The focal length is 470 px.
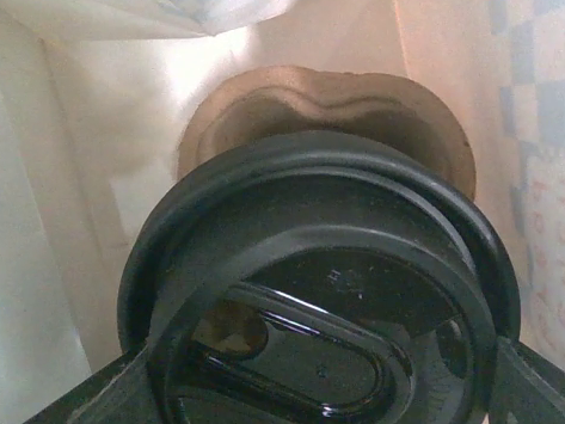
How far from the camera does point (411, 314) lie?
84 mm

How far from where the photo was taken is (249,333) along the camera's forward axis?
0.088m

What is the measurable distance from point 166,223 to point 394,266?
1.74 inches

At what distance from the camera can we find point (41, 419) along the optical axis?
6.4cm

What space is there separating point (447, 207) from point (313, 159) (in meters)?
0.028

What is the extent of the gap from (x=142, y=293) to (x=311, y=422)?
43mm

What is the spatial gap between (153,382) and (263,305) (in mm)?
25

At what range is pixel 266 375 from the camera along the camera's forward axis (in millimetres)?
91

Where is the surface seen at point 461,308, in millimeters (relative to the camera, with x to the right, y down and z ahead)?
(32, 17, 82)

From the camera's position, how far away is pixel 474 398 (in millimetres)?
89

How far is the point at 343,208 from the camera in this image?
83mm

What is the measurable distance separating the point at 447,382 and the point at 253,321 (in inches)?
1.53

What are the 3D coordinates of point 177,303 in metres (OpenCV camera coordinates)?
(-0.018, 0.016, 0.082)

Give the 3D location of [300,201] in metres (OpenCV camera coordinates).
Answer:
(0.003, -0.002, 0.085)

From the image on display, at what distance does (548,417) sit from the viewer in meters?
0.065

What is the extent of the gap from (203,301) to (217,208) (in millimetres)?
19

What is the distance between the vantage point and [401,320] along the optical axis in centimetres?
8.4

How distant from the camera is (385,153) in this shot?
0.088m
